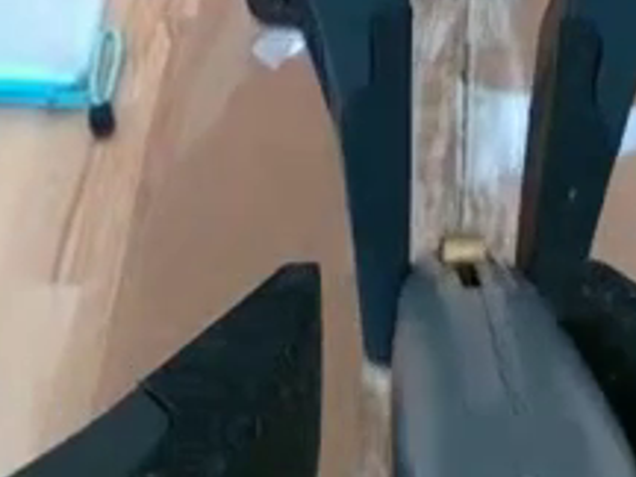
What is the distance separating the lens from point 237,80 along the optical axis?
0.48 meters

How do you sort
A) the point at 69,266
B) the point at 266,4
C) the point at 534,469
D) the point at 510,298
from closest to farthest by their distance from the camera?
the point at 534,469 → the point at 510,298 → the point at 266,4 → the point at 69,266

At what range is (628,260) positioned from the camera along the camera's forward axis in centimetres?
41.0

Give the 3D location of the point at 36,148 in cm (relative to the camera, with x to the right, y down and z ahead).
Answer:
(-13.7, -4.5, 47.0)

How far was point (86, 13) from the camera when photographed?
1.658 ft

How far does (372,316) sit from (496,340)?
6.6cm

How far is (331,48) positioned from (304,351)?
0.234ft

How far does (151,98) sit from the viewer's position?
47.9 cm

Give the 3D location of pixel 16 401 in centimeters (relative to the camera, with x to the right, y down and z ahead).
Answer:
(-12.3, 6.6, 40.5)

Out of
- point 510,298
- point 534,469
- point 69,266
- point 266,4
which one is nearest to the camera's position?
point 534,469

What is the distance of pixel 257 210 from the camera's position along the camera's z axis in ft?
1.44

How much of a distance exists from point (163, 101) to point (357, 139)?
34.7cm

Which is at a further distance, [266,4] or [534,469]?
[266,4]

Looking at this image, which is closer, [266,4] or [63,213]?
[266,4]

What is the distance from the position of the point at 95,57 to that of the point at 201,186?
0.328ft

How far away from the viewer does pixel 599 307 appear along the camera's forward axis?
0.09m

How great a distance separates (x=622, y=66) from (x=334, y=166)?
1.011ft

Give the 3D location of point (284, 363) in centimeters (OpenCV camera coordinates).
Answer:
(-0.3, 1.0, 8.0)

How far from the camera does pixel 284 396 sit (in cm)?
7.8

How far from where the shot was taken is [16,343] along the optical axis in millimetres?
418

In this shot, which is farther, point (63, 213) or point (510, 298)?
point (63, 213)

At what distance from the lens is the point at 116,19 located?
0.51m

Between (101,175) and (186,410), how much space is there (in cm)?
40.0
